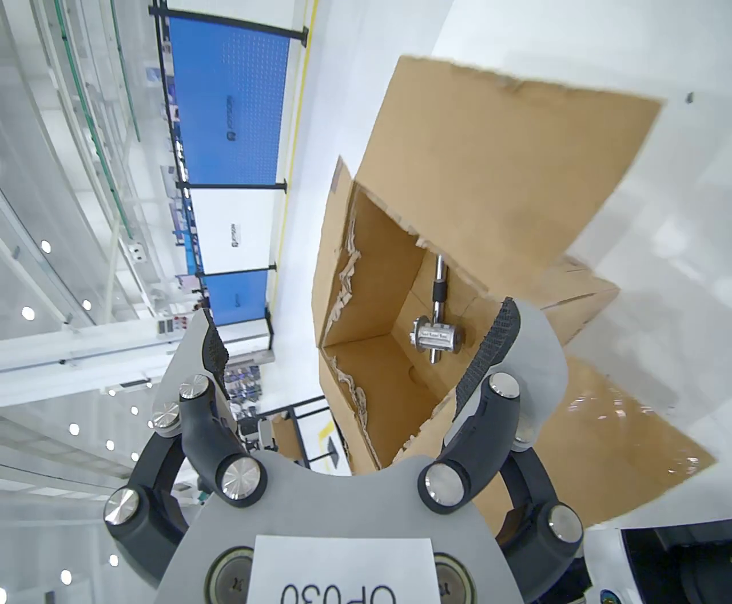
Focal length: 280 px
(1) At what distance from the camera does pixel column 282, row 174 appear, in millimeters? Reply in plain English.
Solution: Along the camera's viewing axis, pixel column 282, row 174 is 3128 mm out.
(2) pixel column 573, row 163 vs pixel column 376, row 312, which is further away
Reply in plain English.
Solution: Comparing how far pixel column 573, row 163 and pixel column 376, row 312 are from the camera, the farther is pixel column 376, row 312.
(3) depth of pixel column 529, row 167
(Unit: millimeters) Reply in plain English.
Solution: From the lens, pixel column 529, row 167 is about 157 mm away.
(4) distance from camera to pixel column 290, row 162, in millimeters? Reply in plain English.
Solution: Relative to the camera, pixel column 290, row 162 sits at a depth of 3032 mm.
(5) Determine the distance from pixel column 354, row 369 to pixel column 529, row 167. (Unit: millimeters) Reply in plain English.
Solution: Straight-line distance, pixel column 354, row 369 to pixel column 529, row 167: 412 mm.
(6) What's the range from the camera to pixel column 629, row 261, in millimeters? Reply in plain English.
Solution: Pixel column 629, row 261 sits 218 mm from the camera.
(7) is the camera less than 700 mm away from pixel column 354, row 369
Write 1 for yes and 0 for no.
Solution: 1
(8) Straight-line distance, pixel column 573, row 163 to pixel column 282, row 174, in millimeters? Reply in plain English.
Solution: Pixel column 573, row 163 and pixel column 282, row 174 are 3373 mm apart.
